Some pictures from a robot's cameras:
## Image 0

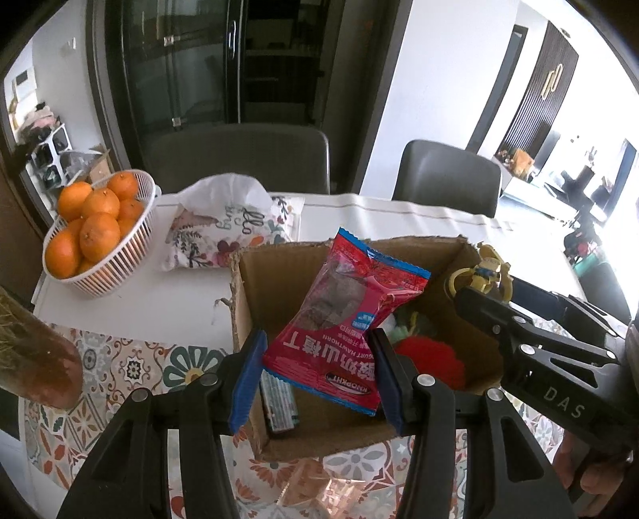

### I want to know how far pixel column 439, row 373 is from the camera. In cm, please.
17.4 cm

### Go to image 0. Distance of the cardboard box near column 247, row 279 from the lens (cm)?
20.6 cm

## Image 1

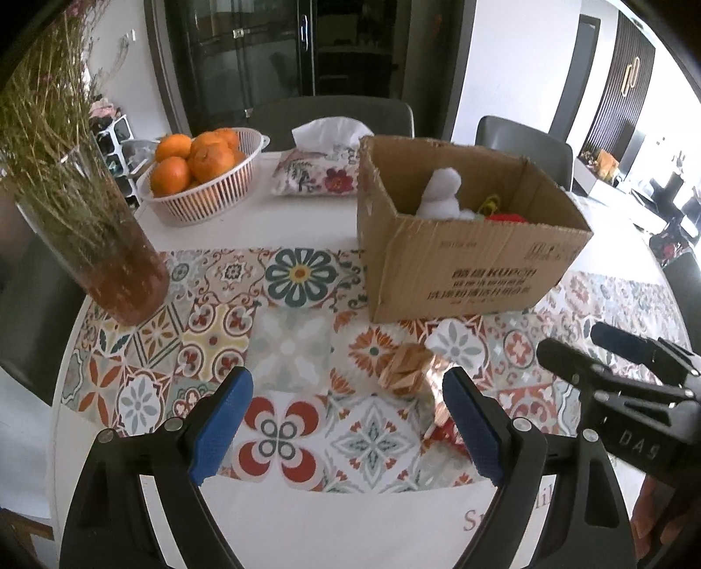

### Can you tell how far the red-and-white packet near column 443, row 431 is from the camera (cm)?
22.3 cm

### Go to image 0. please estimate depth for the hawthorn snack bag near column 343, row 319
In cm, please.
10.1 cm

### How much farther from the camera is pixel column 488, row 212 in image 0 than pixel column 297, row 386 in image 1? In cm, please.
31.6 cm

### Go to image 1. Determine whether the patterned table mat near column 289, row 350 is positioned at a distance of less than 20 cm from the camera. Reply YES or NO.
NO

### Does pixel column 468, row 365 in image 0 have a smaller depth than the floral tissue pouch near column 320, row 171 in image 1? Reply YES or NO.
YES

